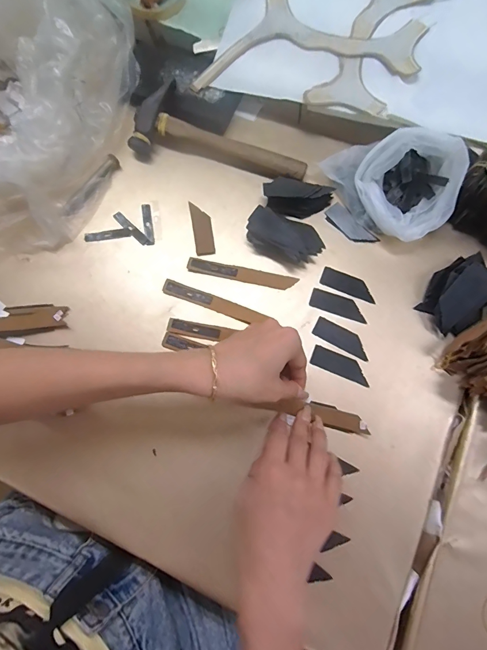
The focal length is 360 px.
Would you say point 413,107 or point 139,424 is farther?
point 413,107

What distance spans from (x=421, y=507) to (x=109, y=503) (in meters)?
0.306

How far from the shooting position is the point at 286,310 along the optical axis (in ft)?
1.334

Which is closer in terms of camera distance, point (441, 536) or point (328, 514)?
point (328, 514)

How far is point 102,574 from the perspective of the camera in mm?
376

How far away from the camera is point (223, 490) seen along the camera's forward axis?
35.6 cm

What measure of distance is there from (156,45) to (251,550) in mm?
596

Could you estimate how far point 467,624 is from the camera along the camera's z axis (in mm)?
332

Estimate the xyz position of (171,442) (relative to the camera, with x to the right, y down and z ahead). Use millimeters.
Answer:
(-74, 120, 372)

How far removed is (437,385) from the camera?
15.24 inches

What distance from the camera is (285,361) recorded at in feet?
1.064

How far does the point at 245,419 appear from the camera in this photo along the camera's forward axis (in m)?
0.373

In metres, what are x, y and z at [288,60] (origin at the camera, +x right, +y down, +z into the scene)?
(0.056, -0.328, 0.445)

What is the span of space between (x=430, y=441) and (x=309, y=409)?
12.8 cm

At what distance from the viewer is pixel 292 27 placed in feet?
1.478

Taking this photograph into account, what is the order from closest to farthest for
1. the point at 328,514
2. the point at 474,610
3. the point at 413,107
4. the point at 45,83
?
the point at 328,514 < the point at 474,610 < the point at 45,83 < the point at 413,107

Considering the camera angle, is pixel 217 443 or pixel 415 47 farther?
pixel 415 47

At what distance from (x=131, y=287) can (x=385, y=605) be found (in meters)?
0.403

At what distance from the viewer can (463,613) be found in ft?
1.097

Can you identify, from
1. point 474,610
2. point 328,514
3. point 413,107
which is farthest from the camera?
point 413,107

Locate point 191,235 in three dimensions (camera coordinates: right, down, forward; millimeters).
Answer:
(-62, -106, 429)

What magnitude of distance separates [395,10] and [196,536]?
64.6 cm

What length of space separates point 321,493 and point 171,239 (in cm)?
31.2
